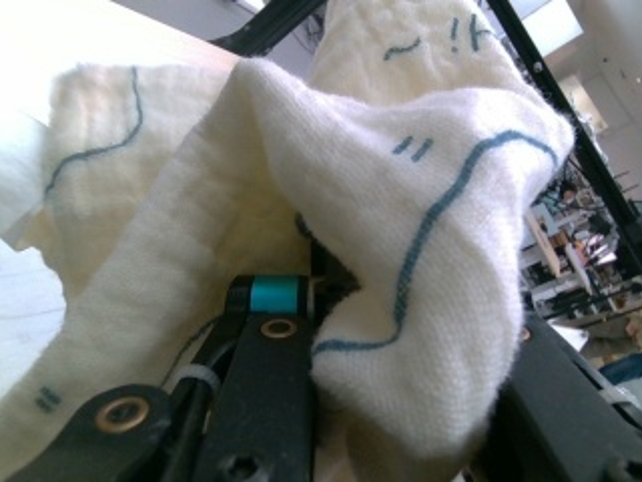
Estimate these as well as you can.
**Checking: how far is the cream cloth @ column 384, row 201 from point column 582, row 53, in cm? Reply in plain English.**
Measured point to point, the cream cloth @ column 384, row 201 and point column 582, row 53 are 467.4 cm apart.

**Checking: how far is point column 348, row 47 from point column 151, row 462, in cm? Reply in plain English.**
Measured point to point, point column 348, row 47 and point column 151, row 462 are 10.1 cm apart.

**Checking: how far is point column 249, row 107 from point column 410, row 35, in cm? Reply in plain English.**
Measured point to point, point column 249, row 107 and point column 410, row 35 are 4.5 cm apart.

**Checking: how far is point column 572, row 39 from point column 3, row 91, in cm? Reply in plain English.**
Measured point to point, point column 572, row 39 and point column 3, row 91 are 454.7 cm apart.

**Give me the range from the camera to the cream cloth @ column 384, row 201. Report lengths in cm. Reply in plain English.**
The estimated depth of the cream cloth @ column 384, row 201 from the camera is 6.8 cm.

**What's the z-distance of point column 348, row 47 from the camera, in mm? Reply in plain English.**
Point column 348, row 47 is at a depth of 112 mm.

